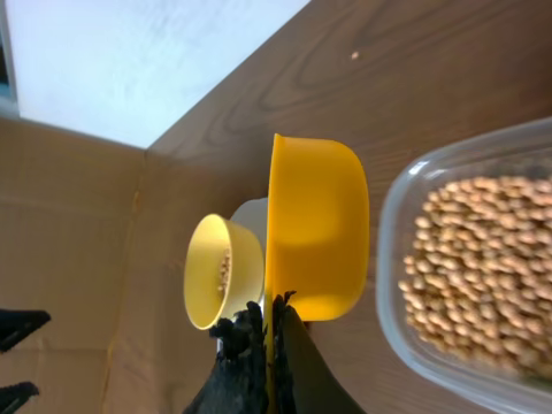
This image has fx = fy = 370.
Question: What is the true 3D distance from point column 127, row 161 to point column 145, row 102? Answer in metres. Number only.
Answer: 0.349

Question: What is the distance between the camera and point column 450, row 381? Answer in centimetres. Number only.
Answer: 17.4

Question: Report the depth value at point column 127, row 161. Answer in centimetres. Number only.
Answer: 111.4

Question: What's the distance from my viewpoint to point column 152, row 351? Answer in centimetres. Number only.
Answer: 75.3

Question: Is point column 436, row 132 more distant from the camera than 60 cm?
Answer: no

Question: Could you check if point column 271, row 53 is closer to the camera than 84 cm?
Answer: yes

